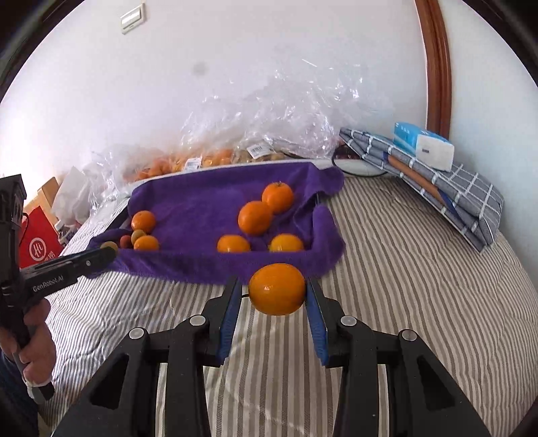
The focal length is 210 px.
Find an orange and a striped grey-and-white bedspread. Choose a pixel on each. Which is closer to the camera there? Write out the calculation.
Orange: at (277, 288), depth ≈ 10.6 cm
Striped grey-and-white bedspread: at (406, 270), depth ≈ 18.3 cm
Compare the depths: 10.6 < 18.3
Closer: orange
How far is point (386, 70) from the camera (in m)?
0.347
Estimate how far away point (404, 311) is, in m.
0.151
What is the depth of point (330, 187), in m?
0.303
